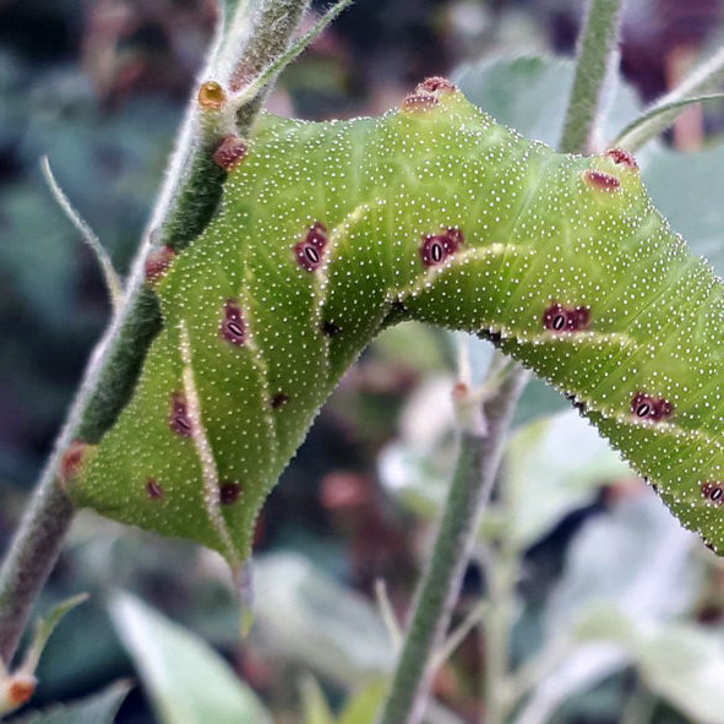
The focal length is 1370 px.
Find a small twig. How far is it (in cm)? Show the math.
Position in the image: (86, 238)
Edges: (41, 157), (123, 304)
Apparent span = √((123 − 41)² + (304 − 157)²) = 168 px
True span ≈ 1.1 cm
Depth = focal length × true span ÷ apparent span = 1370 × 1.1 ÷ 168 = 9.0 cm
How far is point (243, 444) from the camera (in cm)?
10.7
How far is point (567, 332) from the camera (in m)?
0.099
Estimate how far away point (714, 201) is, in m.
0.117
